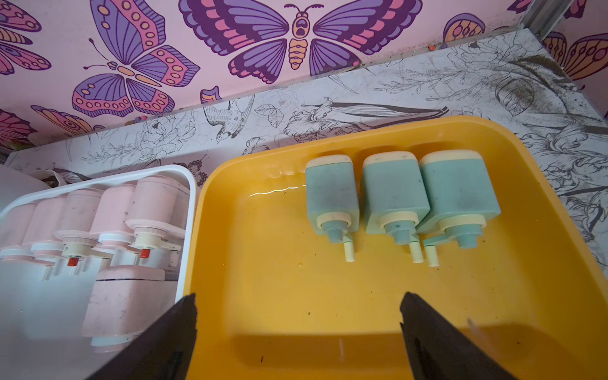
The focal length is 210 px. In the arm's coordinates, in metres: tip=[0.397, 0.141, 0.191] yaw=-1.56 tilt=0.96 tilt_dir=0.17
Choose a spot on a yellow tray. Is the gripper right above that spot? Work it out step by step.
Yellow tray: pixel (263, 230)
Where the gripper would land: (332, 307)
Error right in the image ≈ -0.092 m
Error up in the image ≈ 0.090 m
Image right, in the arm's axes = (cos(yaw), sin(yaw)) = (cos(-1.56), sin(-1.56)) = (0.011, -1.000)
Image up, in the arm's axes = (-sin(yaw), cos(yaw)) = (1.000, 0.011)
Move = error right * image right + error up * image up = -0.092 * (0.011, -1.000) + 0.090 * (1.000, 0.011) = (0.089, 0.093) m
Target = tip + move = (0.397, 0.141) + (0.089, 0.093) = (0.486, 0.234) m
Distance to move = sqrt(0.089^2 + 0.093^2) = 0.129 m
Lined up (within 0.02 m)? 0.129 >= 0.02, so no
